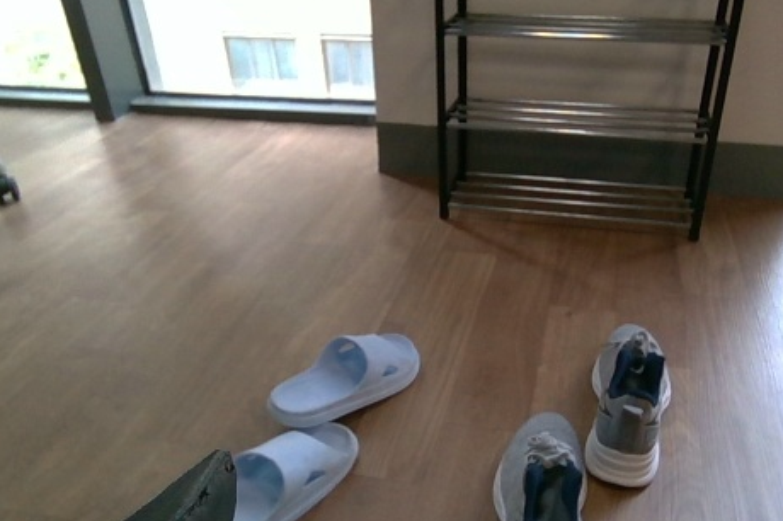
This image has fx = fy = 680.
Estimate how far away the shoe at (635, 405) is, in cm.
75.4
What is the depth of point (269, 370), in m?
0.943
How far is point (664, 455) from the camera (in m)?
0.792
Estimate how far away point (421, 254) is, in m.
1.225
